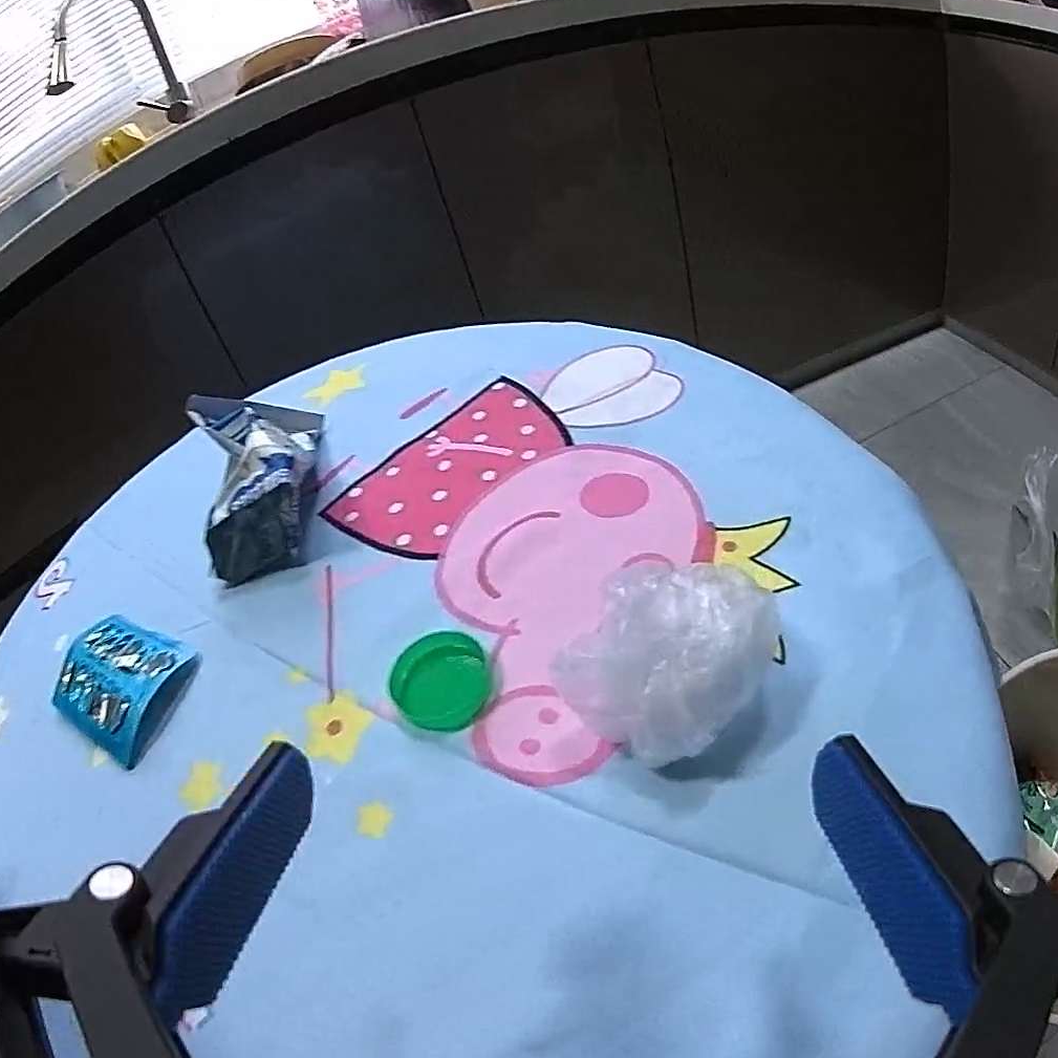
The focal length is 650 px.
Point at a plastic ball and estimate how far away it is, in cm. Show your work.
Location: (669, 656)
Opposite edges: (612, 742), (732, 567)
Apparent size = sqrt((732 - 612)**2 + (742 - 567)**2) = 212 px
Real size ~ 6.1 cm
Depth = focal length * real size / apparent size = 650 * 6.1 / 212 = 18.7 cm
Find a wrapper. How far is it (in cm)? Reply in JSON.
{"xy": [259, 496], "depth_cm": 26.6}
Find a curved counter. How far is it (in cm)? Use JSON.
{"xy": [669, 13], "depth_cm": 65.1}
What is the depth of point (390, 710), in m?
0.226
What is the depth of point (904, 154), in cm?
93.1
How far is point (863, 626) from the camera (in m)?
0.200
